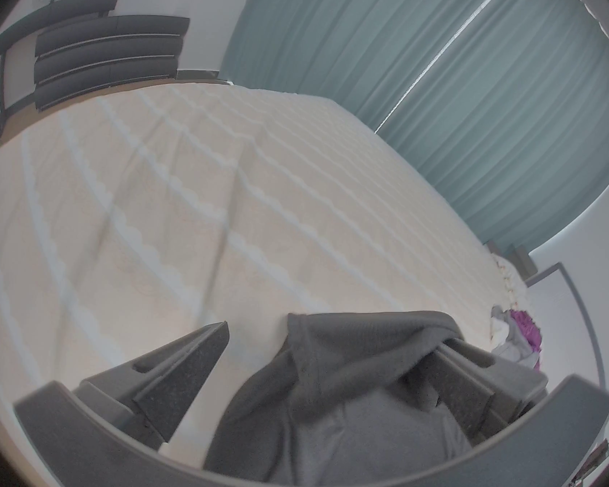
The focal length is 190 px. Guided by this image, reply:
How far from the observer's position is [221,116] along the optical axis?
295 mm

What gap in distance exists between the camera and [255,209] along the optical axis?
21.8 cm

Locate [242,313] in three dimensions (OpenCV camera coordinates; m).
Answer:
(-0.053, 0.060, 0.153)

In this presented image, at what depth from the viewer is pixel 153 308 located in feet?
0.393

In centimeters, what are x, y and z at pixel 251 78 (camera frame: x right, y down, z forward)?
(-51.1, -149.4, 131.9)

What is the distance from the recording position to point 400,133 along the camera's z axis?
1.074m

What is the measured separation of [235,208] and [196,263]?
0.256 feet

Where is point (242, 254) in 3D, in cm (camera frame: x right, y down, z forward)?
(-6.1, 1.1, 18.1)

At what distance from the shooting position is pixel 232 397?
4.48 inches

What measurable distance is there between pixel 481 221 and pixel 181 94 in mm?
1827

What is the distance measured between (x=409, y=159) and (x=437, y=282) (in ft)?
3.787

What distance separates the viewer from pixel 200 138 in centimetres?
23.9

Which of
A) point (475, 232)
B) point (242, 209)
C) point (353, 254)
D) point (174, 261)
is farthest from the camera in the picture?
point (475, 232)

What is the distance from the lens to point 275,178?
0.267m

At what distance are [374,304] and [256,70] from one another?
1.978m

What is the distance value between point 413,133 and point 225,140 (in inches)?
51.06

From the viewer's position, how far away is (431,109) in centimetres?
87.7

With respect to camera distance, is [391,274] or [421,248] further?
[421,248]

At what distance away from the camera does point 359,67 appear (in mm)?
926

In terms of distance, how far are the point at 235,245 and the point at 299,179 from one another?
0.165m

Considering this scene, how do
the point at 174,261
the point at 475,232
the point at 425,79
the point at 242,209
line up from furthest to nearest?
1. the point at 475,232
2. the point at 425,79
3. the point at 242,209
4. the point at 174,261

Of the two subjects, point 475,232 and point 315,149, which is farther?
point 475,232

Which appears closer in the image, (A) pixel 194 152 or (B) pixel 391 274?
(A) pixel 194 152
